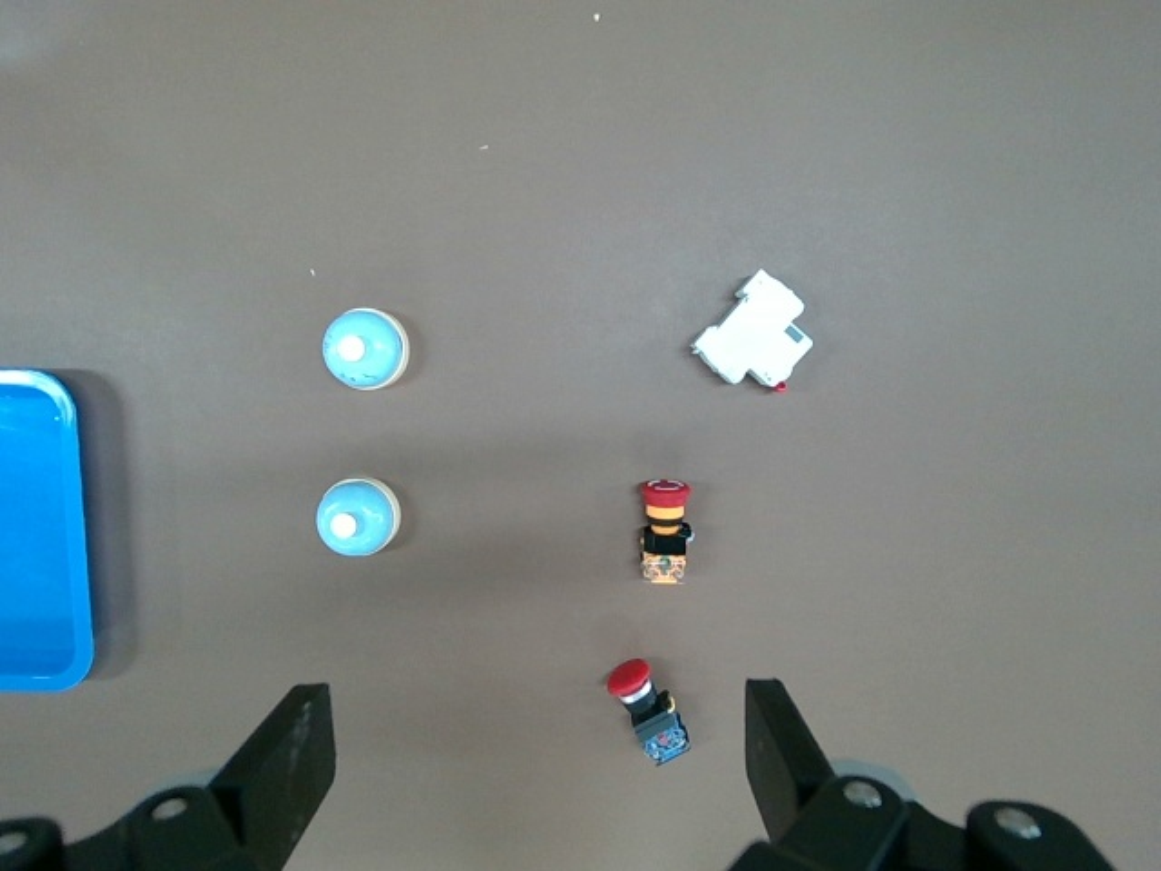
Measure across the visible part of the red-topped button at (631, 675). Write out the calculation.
Actual size: about 3.6 cm
Opposite edges: (607, 688), (648, 668)
Apparent size = sqrt((648 - 607)^2 + (688 - 668)^2) = 46 px
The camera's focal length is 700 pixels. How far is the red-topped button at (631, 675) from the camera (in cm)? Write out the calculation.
Distance from the camera = focal length * actual size / apparent size = 700 * 3.6 / 46 = 54.8 cm
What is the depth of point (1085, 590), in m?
0.561
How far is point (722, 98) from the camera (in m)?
0.530
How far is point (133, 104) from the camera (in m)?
0.546
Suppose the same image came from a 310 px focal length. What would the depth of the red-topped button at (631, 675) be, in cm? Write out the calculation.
Distance from the camera = focal length * actual size / apparent size = 310 * 3.6 / 46 = 24.3 cm
